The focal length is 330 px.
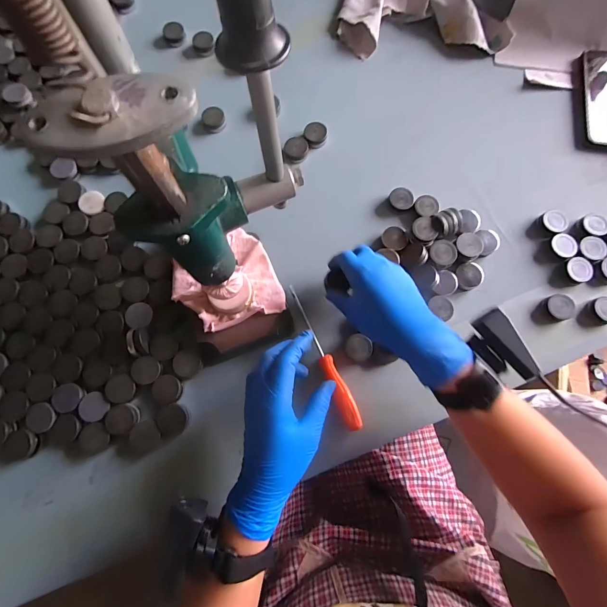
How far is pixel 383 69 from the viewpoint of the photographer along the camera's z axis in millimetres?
531

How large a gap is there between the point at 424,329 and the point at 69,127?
284mm

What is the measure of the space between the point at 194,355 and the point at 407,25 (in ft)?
2.030

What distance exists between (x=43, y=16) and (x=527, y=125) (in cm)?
60.1

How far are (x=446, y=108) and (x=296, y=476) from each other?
0.552m

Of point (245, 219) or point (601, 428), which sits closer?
point (245, 219)

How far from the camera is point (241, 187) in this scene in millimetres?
257

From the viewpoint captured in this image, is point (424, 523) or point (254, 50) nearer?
point (254, 50)

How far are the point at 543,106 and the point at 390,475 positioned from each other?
23.07 inches

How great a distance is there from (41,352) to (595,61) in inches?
34.54

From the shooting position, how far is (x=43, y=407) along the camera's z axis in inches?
14.55

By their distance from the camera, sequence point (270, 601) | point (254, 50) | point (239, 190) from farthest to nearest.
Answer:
point (270, 601), point (239, 190), point (254, 50)

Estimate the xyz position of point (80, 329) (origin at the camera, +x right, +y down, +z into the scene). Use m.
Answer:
(-0.274, 0.033, 0.395)

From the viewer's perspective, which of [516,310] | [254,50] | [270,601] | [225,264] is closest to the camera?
[254,50]

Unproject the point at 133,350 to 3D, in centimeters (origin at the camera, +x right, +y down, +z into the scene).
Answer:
(-19.7, 5.5, 37.3)

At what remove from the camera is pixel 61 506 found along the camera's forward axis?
367 millimetres

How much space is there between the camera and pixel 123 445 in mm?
365

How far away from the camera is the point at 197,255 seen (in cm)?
25.0

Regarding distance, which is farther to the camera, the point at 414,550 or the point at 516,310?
the point at 516,310

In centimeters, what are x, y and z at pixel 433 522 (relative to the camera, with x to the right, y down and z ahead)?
(15.4, 26.0, 37.7)

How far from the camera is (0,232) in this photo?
0.426 meters

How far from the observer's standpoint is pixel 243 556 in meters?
0.270

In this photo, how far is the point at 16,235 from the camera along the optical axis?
1.405ft
